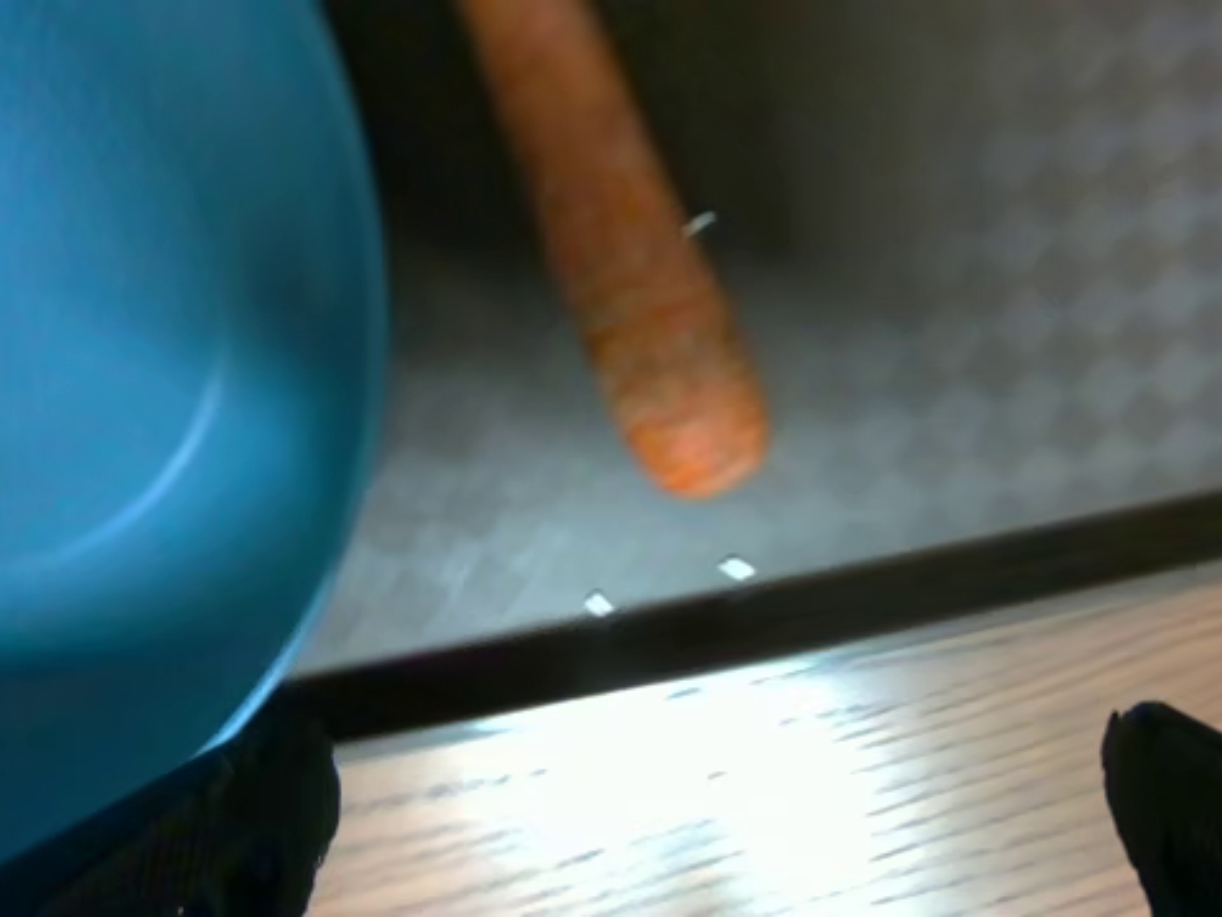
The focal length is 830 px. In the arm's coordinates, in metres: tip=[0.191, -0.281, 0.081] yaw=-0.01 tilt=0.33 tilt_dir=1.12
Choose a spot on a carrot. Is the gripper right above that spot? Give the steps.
Carrot: pixel (637, 278)
Going straight down, the gripper lands at: (652, 549)
Gap right in the image: about -0.005 m
Gap up in the image: about 0.056 m
Image right, in the arm's axes = (cos(yaw), sin(yaw)) = (cos(-0.01), sin(-0.01)) = (1.000, -0.010)
Image up, in the arm's axes = (-sin(yaw), cos(yaw)) = (0.010, 1.000)
Move = gap right * image right + gap up * image up = -0.005 * (1.000, -0.010) + 0.056 * (0.010, 1.000) = (-0.004, 0.056) m
Goal = tip + move = (0.191, -0.281) + (-0.004, 0.056) = (0.187, -0.225) m
Distance to move = sqrt((-0.004)^2 + 0.056^2) = 0.056 m
Lined up (within 0.02 m)? 0.056 >= 0.02, so no
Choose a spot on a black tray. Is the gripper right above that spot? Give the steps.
Black tray: pixel (1095, 238)
Going straight down, the gripper lands at: (652, 549)
Gap right in the image: about 0.094 m
Gap up in the image: about 0.068 m
Image right, in the arm's axes = (cos(yaw), sin(yaw)) = (cos(-0.01), sin(-0.01)) = (1.000, -0.010)
Image up, in the arm's axes = (-sin(yaw), cos(yaw)) = (0.010, 1.000)
Move = gap right * image right + gap up * image up = 0.094 * (1.000, -0.010) + 0.068 * (0.010, 1.000) = (0.095, 0.067) m
Goal = tip + move = (0.191, -0.281) + (0.095, 0.067) = (0.286, -0.214) m
Distance to move = sqrt(0.095^2 + 0.067^2) = 0.116 m
Lined up (within 0.02 m)? 0.116 >= 0.02, so no
